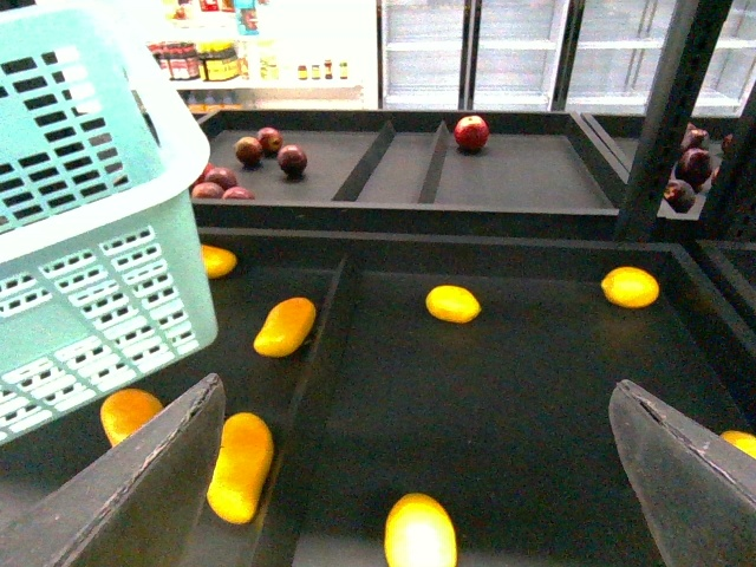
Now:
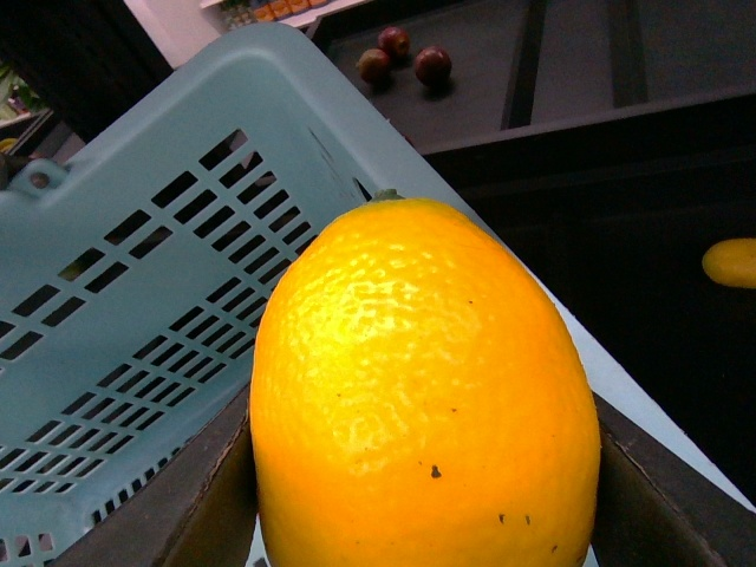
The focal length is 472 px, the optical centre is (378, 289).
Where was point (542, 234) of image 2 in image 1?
[332, 274]
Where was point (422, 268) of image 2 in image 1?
moved
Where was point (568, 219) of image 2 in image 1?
[351, 265]
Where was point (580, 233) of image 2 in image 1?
[358, 277]
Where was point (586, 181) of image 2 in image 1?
[367, 240]
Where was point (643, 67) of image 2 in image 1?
[434, 194]
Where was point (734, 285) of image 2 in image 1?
[442, 317]
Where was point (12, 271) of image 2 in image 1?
out of view
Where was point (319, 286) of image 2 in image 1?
moved
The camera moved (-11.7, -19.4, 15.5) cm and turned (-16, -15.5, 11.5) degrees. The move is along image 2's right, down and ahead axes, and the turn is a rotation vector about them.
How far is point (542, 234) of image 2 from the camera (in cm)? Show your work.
Same point in image 1: (332, 274)
Lens distortion: small
With the camera's turn undone = (332, 274) rotated by (16, 15.5, -11.5) degrees = (445, 133)
Disparity in y = 133 - 234 = -101 px
Pixels from centre = 133 - 289 = -156 px
Depth = (focal length × move down - pixels from centre × move ahead) / disparity = (472 × (-19.4) - (-156) × 15.5) / (-101) = (-9156.8 - (-2418)) / (-101) = -6738.8 / (-101) = 66.7 cm
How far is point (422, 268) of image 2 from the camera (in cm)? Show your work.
Same point in image 1: it moved, so can't triangulate
Estimated depth ≈ 7.1 cm
